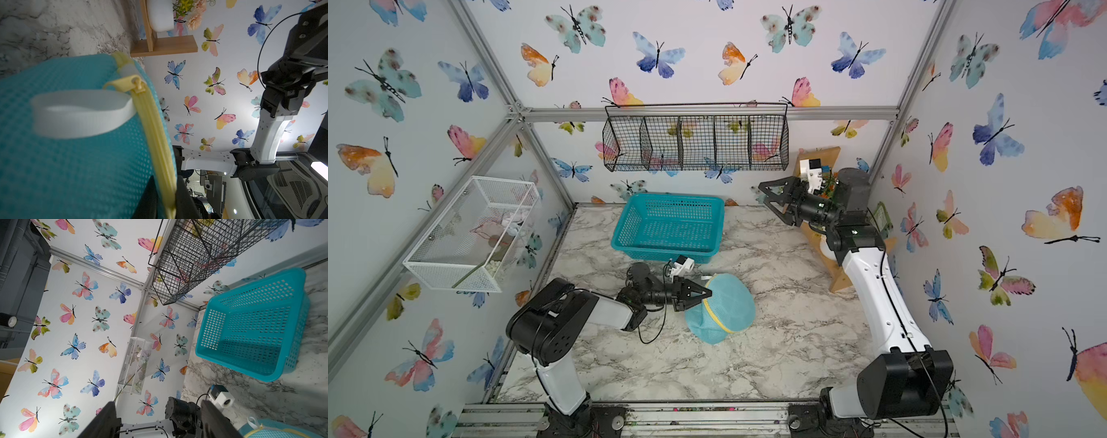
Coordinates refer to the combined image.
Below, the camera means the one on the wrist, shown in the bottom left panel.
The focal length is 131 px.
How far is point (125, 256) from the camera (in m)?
0.621
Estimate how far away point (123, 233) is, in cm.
49.6
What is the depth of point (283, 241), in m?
0.349
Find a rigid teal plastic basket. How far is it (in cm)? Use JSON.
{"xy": [230, 364], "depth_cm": 40.5}
